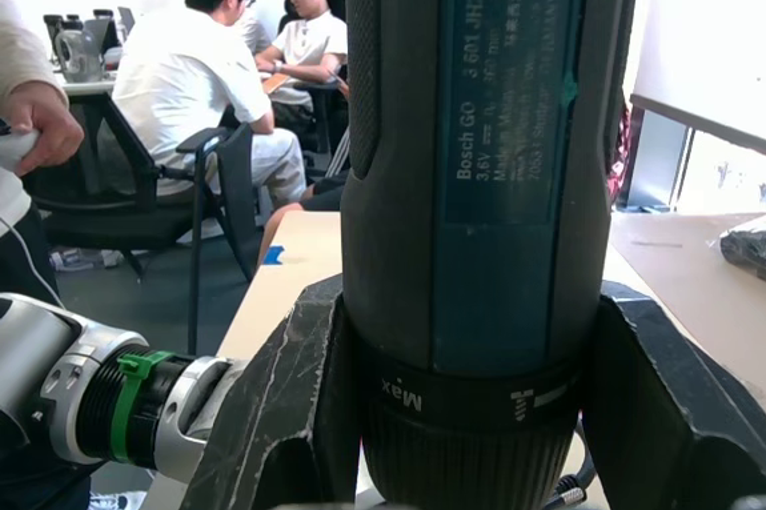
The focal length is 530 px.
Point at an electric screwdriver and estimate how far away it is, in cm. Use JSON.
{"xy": [489, 19], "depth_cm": 5.6}
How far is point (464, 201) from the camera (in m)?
0.061
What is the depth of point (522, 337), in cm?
6.7
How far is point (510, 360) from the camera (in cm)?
6.8
